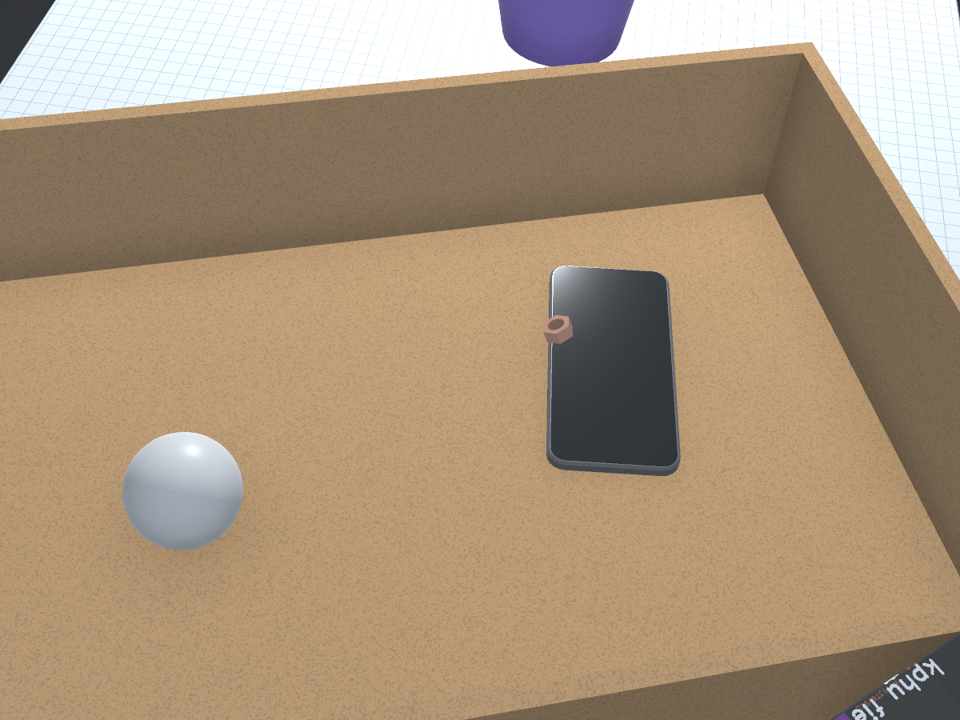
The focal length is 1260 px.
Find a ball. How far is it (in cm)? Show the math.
Pixel: (182, 490)
Opposite edges: (122, 491), (242, 491)
Span in the image = 242 - 122 = 120 px
True span: about 6.0 cm
Depth = focal length * true span / span in the image = 1260 * 6.0 / 120 = 63.0 cm
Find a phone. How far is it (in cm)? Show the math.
Pixel: (612, 374)
Opposite edges: (548, 369), (674, 371)
Span in the image = sqrt((674 - 548)^2 + (371 - 369)^2) = 126 px
True span: about 7.6 cm
Depth = focal length * true span / span in the image = 1260 * 7.6 / 126 = 76.0 cm
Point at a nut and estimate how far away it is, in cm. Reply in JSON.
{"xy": [558, 329], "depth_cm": 75.7}
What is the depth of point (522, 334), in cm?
77.9
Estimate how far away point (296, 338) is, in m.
0.770
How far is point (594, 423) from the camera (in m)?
0.725
